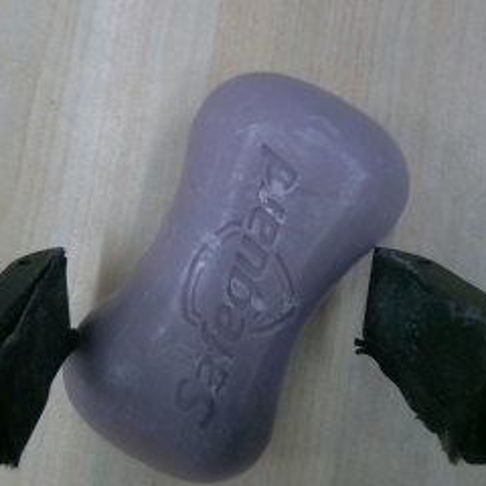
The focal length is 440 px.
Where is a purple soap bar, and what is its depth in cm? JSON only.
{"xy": [294, 189], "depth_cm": 8.9}
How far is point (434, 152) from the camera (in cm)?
11.8
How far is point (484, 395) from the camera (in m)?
0.065
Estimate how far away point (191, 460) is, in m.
0.091
